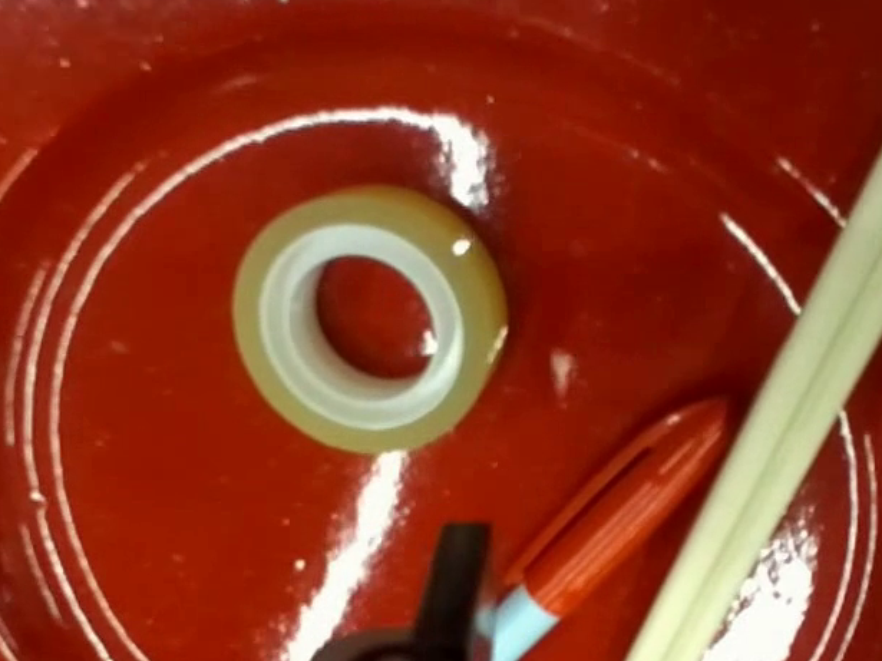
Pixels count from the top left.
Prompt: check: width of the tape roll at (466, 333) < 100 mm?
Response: yes

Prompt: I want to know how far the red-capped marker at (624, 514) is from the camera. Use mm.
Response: The red-capped marker at (624, 514) sits about 190 mm away.

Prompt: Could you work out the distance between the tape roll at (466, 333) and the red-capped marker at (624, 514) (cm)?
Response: Roughly 4.3 cm in a straight line.

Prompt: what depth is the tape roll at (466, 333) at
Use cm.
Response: About 17.9 cm from the camera.

